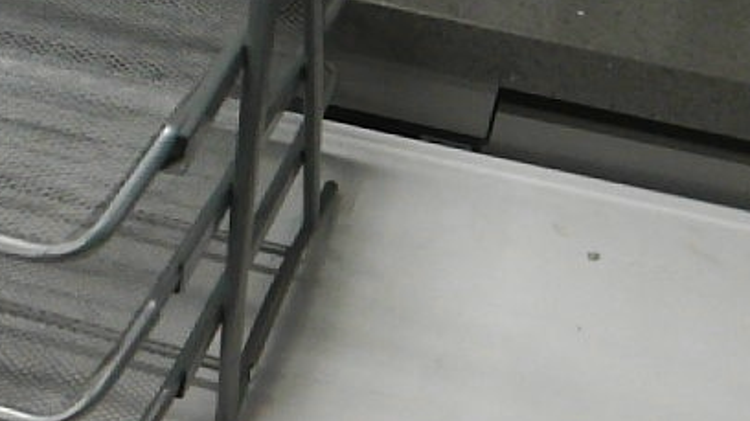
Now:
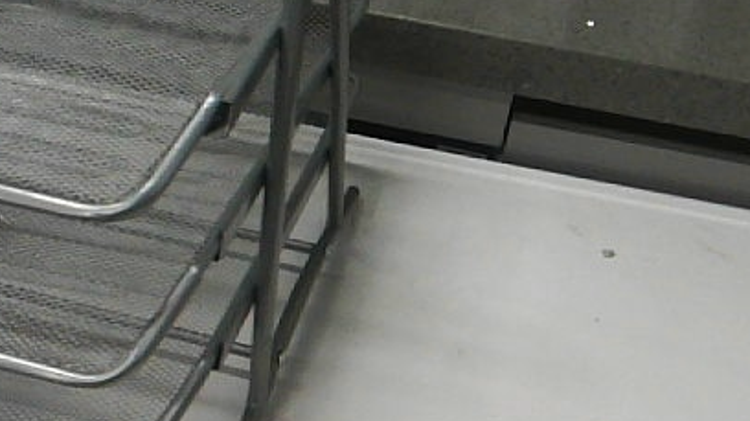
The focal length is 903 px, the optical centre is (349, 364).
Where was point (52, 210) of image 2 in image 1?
[0, 249]
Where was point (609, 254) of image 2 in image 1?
[594, 257]
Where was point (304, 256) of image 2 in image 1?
[278, 259]
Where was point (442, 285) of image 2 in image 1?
[421, 290]
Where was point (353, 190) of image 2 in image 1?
[331, 185]
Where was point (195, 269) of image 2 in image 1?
[154, 303]
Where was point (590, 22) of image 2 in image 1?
[581, 12]
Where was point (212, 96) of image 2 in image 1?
[169, 127]
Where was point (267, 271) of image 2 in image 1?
[234, 290]
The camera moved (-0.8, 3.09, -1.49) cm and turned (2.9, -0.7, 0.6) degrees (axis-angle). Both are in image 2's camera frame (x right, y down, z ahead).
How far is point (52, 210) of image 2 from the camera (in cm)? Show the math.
In image 1: (0, 249)
Lens distortion: small
Corrected for the turn = (0, 249) rotated by (-2.9, 0.7, -0.6) degrees = (13, 299)
Disparity in y = 299 - 210 = 89 px
Pixels from centre = 299 - 364 = -65 px
Depth = (focal length × move down - pixels from centre × move ahead) / disparity = (903 × 3.09 - (-65) × (-1.49)) / 89 = (2790.27 - 96.85) / 89 = 2693.42 / 89 = 30.3 cm
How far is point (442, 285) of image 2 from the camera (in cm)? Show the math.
In image 1: (421, 290)
Lens distortion: small
Corrected for the turn = (421, 290) rotated by (-2.9, 0.7, -0.6) degrees = (431, 335)
Disparity in y = 335 - 285 = 50 px
Pixels from centre = 335 - 364 = -29 px
Depth = (focal length × move down - pixels from centre × move ahead) / disparity = (903 × 3.09 - (-29) × (-1.49)) / 50 = (2790.27 - 43.21) / 50 = 2747.06 / 50 = 54.9 cm
